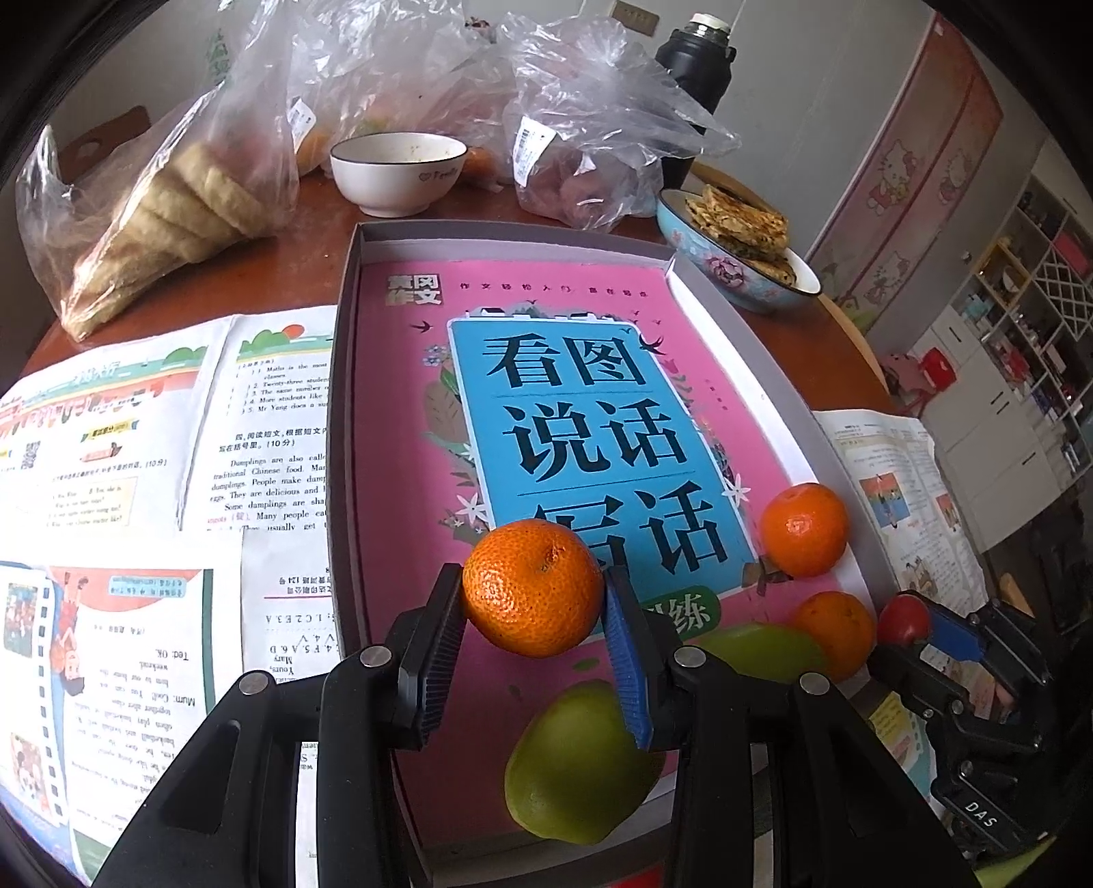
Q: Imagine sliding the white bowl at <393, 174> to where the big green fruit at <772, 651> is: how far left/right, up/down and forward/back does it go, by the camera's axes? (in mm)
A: 177 millimeters to the right / 267 millimeters down / 128 millimeters back
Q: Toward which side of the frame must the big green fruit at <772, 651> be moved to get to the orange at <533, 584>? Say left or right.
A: left
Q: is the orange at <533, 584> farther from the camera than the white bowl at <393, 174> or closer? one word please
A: closer
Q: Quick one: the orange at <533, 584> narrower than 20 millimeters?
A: no
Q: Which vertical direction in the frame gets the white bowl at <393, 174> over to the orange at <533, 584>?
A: down
